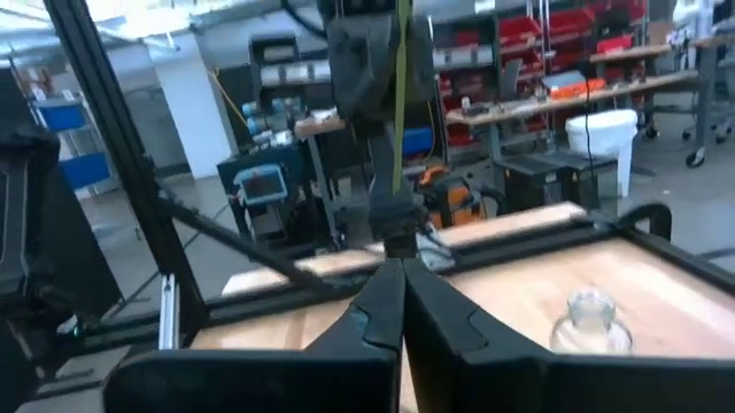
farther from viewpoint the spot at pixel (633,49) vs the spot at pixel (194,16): the spot at pixel (194,16)
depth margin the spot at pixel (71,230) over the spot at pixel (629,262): 1.90 meters
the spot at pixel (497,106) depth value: 3.09 meters
